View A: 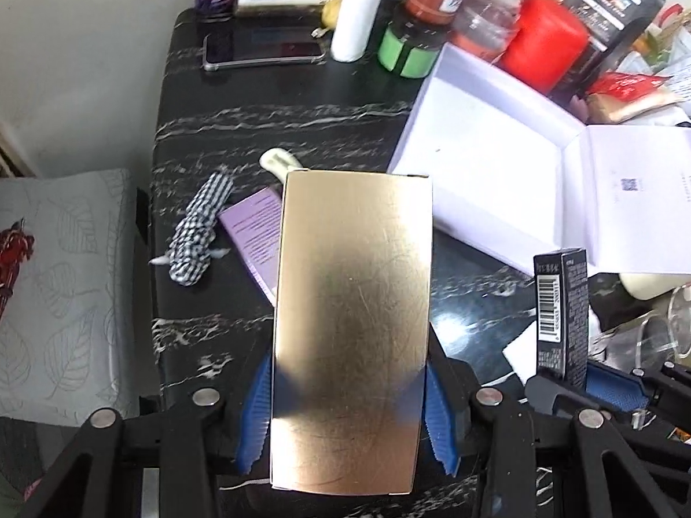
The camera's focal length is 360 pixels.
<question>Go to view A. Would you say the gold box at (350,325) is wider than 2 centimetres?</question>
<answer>yes</answer>
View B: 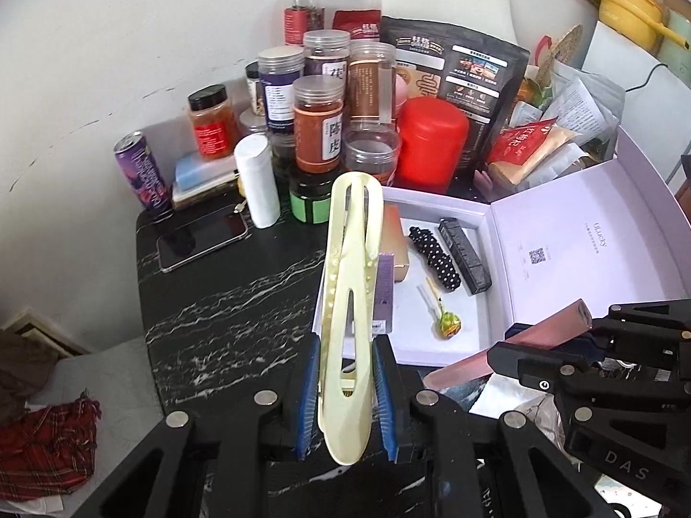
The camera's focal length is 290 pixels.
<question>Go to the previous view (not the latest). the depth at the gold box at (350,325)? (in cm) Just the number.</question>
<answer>9.4</answer>
